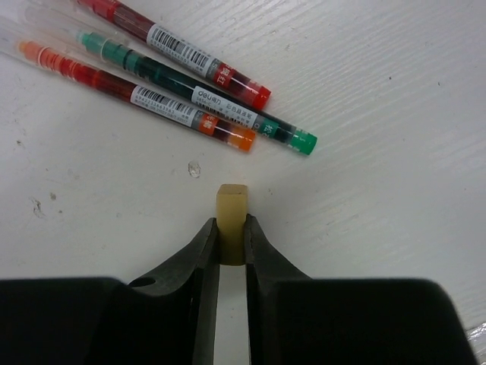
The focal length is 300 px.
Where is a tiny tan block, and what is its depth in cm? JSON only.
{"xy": [231, 198], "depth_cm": 13.0}
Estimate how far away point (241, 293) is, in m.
0.162
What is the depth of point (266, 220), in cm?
15.1
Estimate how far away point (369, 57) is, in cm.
13.0
